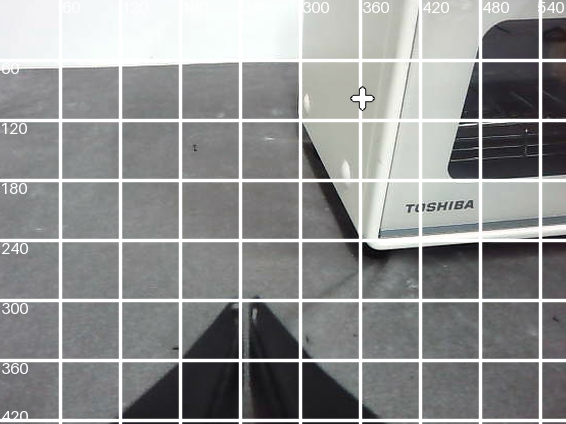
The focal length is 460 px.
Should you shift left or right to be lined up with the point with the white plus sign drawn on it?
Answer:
Right.
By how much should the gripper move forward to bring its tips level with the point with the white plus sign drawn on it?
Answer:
Approximately 0.158 m.
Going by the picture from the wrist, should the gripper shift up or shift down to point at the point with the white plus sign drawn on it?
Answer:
Up.
